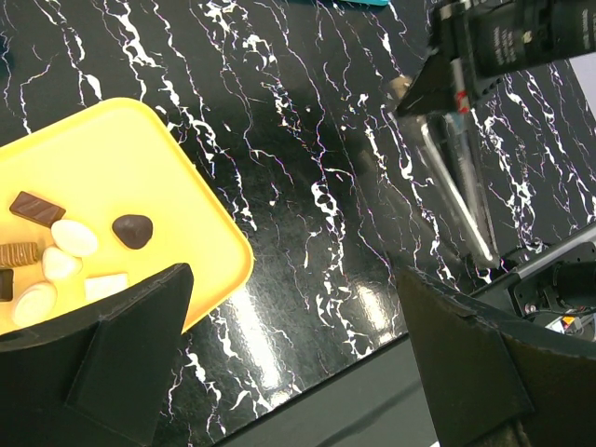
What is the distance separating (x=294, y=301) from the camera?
38.8cm

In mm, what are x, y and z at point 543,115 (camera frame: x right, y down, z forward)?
(401, -182, 590)

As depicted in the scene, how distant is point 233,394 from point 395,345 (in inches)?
7.52

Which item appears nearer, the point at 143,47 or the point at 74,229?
the point at 74,229

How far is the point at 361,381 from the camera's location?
15.62 inches

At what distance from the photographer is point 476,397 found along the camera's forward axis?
0.086 m

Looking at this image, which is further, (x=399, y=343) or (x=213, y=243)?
(x=399, y=343)

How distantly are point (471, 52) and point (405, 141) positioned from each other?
0.577 feet

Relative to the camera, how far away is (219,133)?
1.280ft

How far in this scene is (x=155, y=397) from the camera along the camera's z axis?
113 millimetres

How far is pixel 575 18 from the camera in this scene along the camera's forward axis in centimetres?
25.8

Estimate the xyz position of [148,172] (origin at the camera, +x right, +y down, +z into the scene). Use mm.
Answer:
(-148, -53, 354)

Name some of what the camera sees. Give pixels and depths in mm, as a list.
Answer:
- orange tray (141, 158): 354 mm

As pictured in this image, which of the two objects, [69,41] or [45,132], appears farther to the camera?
[69,41]

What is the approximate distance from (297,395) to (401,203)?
257 mm

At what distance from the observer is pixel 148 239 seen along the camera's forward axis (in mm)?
328

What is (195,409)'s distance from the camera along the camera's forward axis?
33.6 cm

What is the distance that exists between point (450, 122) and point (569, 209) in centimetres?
35.3
